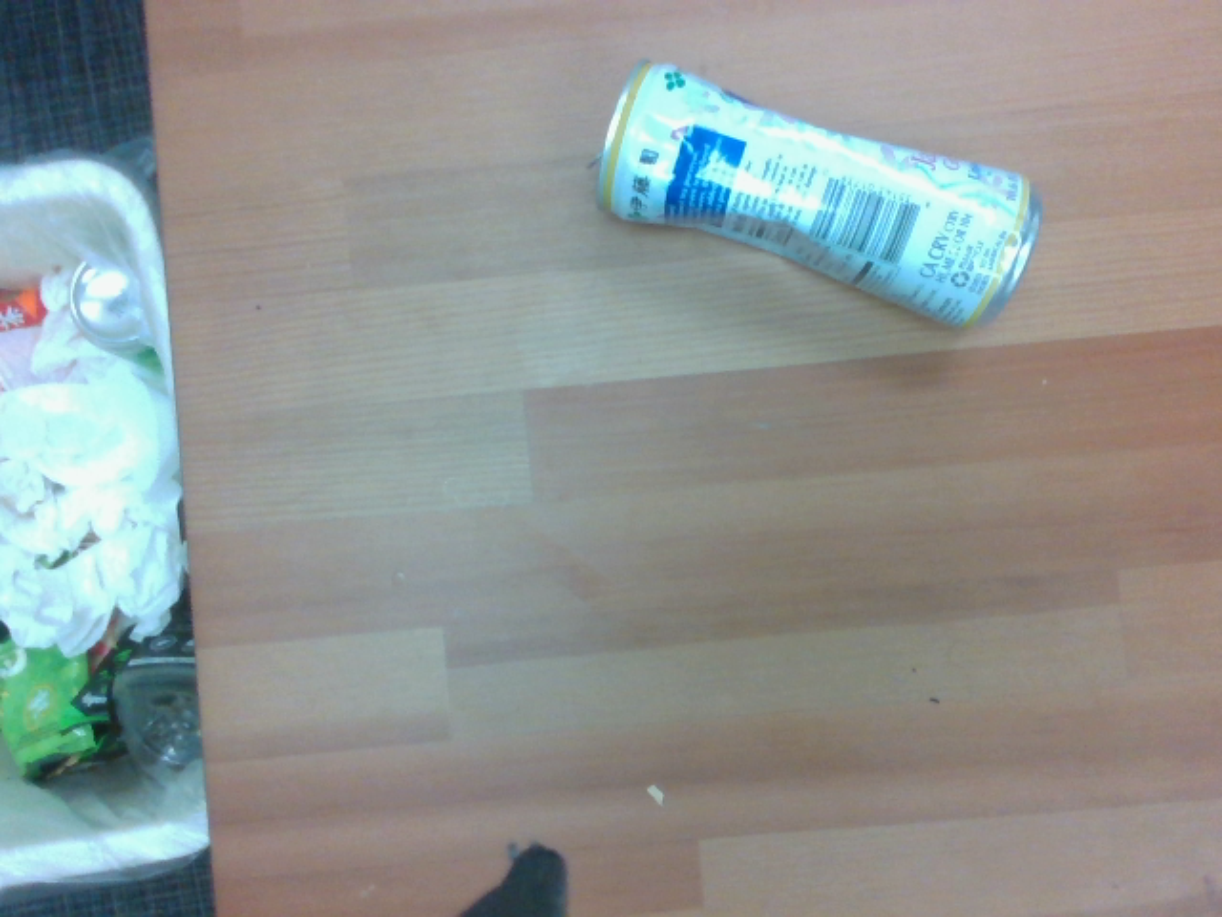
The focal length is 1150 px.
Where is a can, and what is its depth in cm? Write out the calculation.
Position in the image: (823, 190)
Edge pixels: (608, 130), (1029, 264)
Span in pixels = √((1029 − 608)² + (264 − 130)²) = 442 px
Physical span ≈ 14.7 cm
Depth = focal length × physical span / span in pixels = 1150 × 14.7 / 442 = 38.2 cm
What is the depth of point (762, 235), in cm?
41.7
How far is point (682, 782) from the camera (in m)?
0.433
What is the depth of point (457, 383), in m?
0.441
